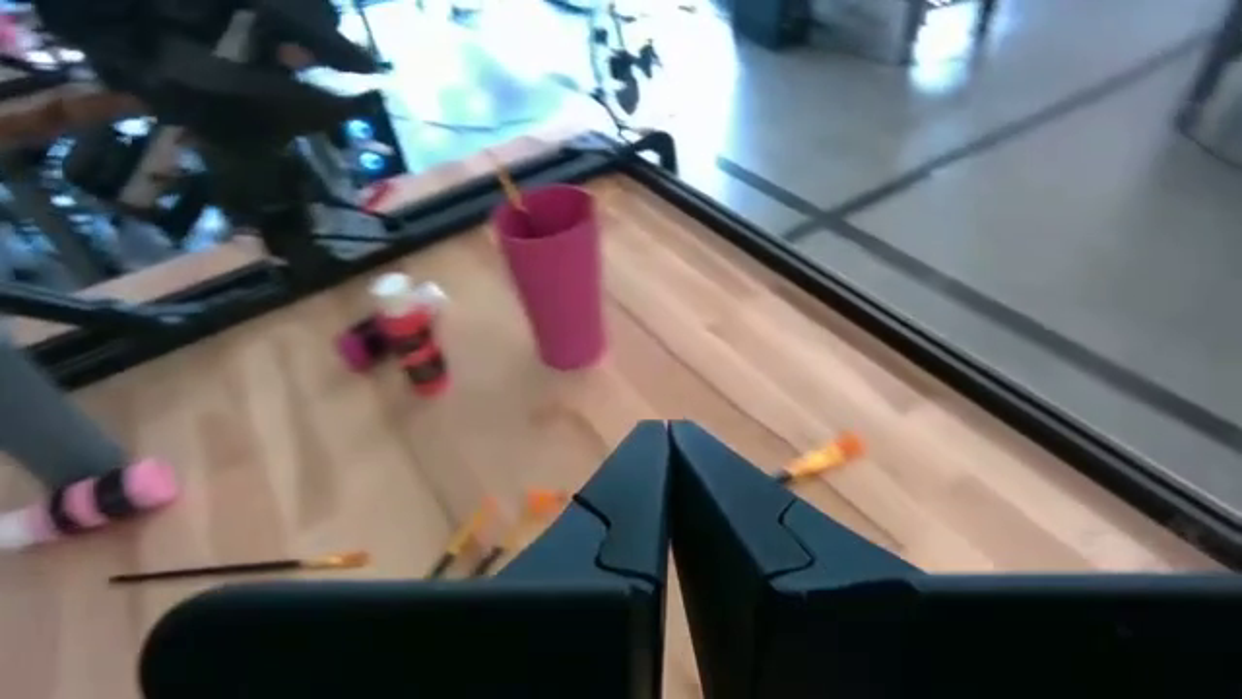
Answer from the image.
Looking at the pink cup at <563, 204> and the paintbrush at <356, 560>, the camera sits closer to the paintbrush.
